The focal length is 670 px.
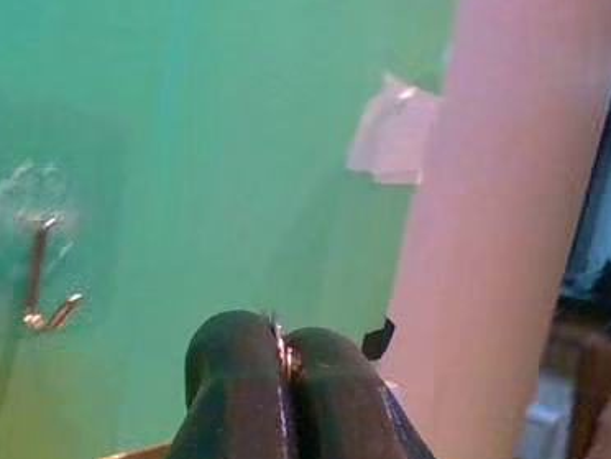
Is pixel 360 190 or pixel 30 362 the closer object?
pixel 30 362

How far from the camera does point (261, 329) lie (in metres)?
0.091

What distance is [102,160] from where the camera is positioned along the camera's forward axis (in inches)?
5.41

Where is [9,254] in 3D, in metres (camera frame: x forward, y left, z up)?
(0.123, 0.057, -0.005)

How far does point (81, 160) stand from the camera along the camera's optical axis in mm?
133

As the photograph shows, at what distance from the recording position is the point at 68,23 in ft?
0.400

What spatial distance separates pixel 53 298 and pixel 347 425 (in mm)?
87

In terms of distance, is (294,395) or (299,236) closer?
(294,395)

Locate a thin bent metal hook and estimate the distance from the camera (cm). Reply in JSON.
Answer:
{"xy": [36, 262], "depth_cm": 12.9}

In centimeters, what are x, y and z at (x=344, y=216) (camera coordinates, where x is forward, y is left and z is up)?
(24.4, -1.3, 0.4)

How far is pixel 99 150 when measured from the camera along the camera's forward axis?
0.136 m

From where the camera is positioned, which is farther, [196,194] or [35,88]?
[196,194]

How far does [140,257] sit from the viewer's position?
155 millimetres

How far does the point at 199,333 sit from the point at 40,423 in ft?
0.223

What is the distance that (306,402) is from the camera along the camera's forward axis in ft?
0.244

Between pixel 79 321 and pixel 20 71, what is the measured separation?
5.5cm

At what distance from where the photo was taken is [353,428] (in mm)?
68

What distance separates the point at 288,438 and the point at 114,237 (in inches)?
3.55
